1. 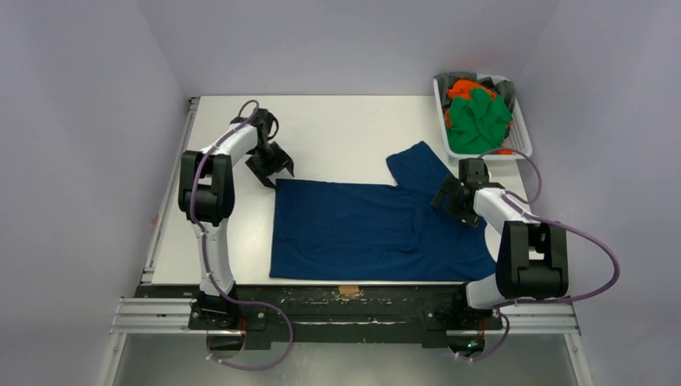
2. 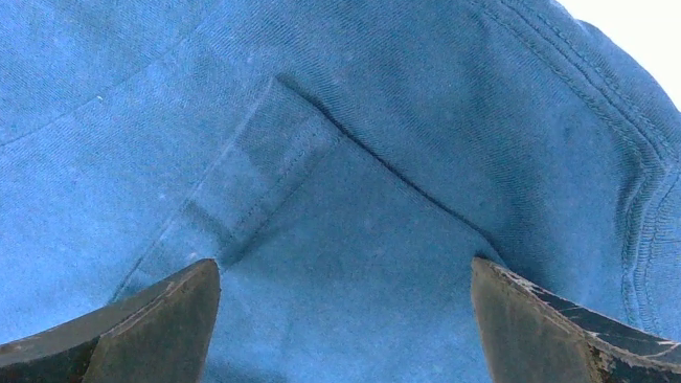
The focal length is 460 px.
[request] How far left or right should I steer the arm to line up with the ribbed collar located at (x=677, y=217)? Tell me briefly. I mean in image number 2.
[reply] 101 mm to the right or so.
